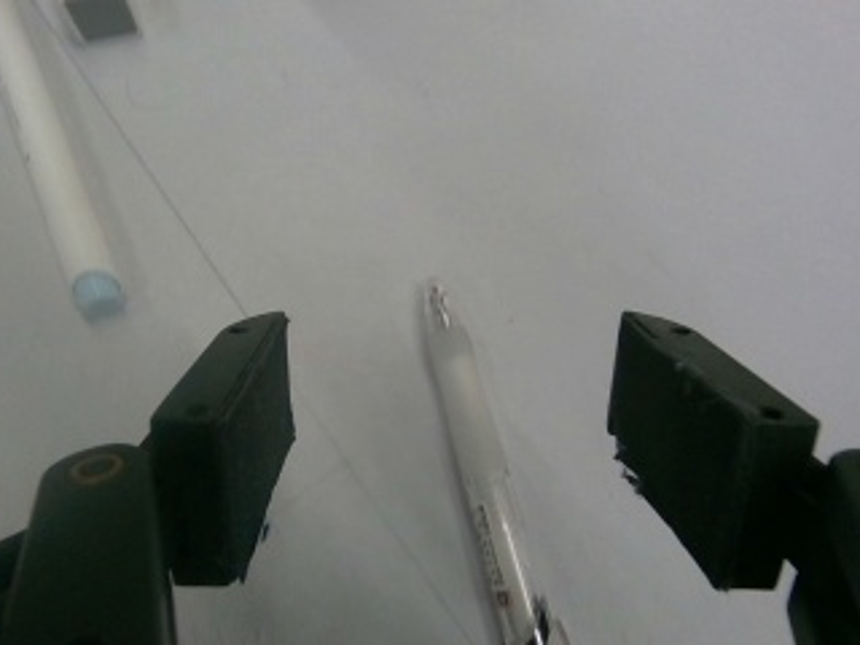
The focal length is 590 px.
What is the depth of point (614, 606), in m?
0.145
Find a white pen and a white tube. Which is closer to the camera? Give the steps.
White pen: pixel (525, 611), depth ≈ 13.3 cm
White tube: pixel (55, 170), depth ≈ 16.0 cm
Comparison: 13.3 < 16.0
Closer: white pen
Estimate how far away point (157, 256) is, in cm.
16.5
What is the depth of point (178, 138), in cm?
17.8
